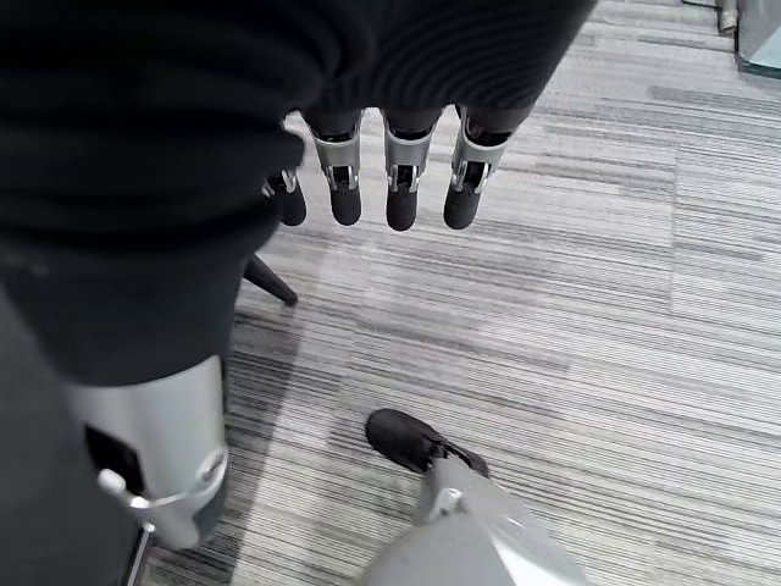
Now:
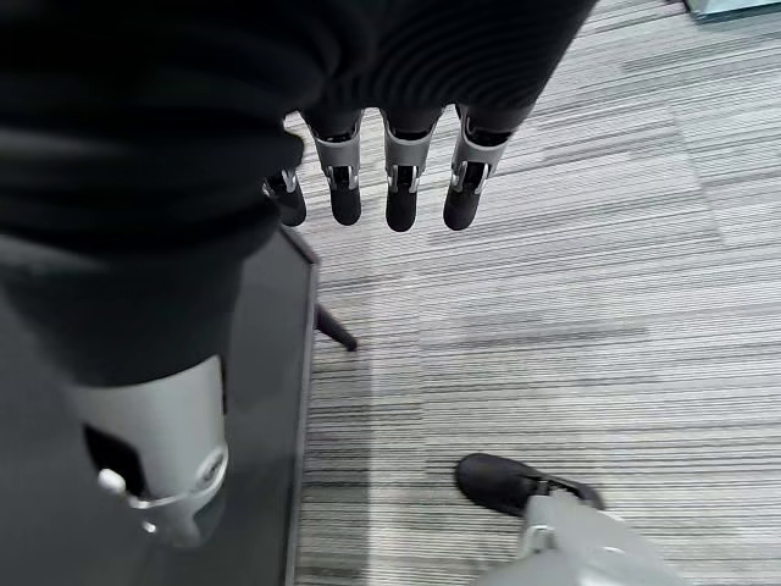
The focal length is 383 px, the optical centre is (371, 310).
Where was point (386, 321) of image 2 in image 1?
[331, 286]
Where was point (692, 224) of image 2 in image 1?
[649, 279]
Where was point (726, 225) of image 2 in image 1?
[679, 291]
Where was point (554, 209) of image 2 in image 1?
[529, 222]
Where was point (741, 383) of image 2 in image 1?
[631, 441]
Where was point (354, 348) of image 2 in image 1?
[292, 304]
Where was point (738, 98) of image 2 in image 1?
[743, 165]
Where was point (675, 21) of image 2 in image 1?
[718, 58]
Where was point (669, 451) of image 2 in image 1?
[546, 482]
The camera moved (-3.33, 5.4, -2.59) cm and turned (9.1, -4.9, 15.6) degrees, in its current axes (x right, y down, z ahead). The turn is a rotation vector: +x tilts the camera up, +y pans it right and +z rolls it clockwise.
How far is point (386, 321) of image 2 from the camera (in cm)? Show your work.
In image 1: (331, 286)
Lens distortion: small
With the camera's turn undone = (331, 286) rotated by (-9.1, 4.9, -15.6) degrees = (367, 353)
Shift in y = 353 - 321 = 32 px
Pixels from centre = 353 - 310 = 43 px
Depth = (focal length * move down - pixels from centre * move ahead) / shift = (383 * 5.4 - 43 * (-2.59)) / 32 = (2068.2 - (-111.37)) / 32 = 2179.57 / 32 = 68.1 cm
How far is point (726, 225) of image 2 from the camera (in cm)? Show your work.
In image 1: (679, 291)
Lens distortion: small
With the camera's turn undone = (679, 291) rotated by (-9.1, 4.9, -15.6) degrees = (722, 260)
Shift in y = 260 - 225 = 35 px
Pixels from centre = 260 - 310 = -50 px
Depth = (focal length * move down - pixels from centre * move ahead) / shift = (383 * 5.4 - (-50) * (-2.59)) / 35 = (2068.2 - 129.5) / 35 = 1938.7 / 35 = 55.4 cm
